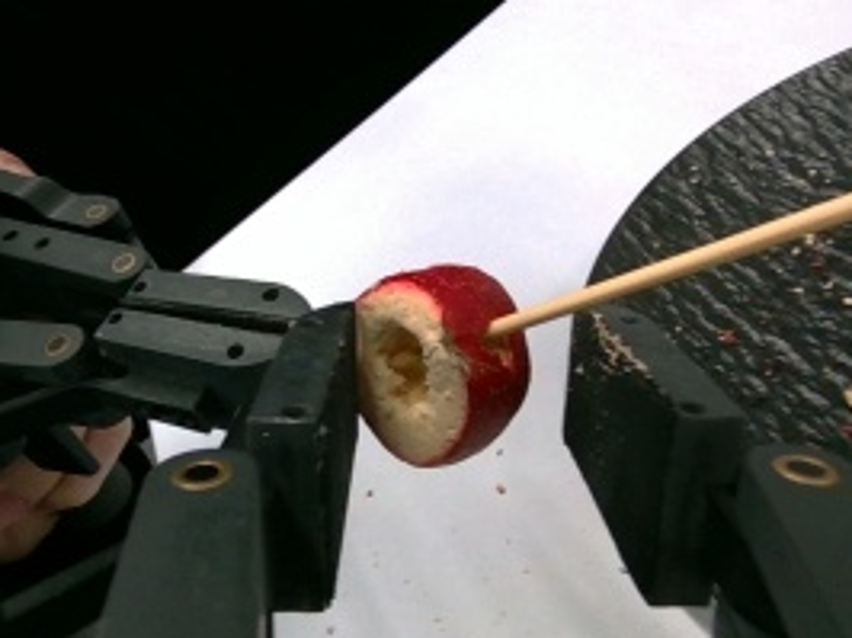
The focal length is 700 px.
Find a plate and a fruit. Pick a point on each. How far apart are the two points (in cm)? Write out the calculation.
Plate: pixel (827, 315), depth ≈ 18.9 cm
Fruit: pixel (443, 376), depth ≈ 9.3 cm
Difference in the image plane ≈ 10.9 cm
Depth difference = 18.9 − 9.3 = 9.6 cm
Straight-line distance = √(difference in the image plane² + depth difference²) = √(10.9² + 9.6²) = 14.5 cm
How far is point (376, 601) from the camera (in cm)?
22.7
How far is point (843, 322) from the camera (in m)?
0.185
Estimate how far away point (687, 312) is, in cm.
21.3
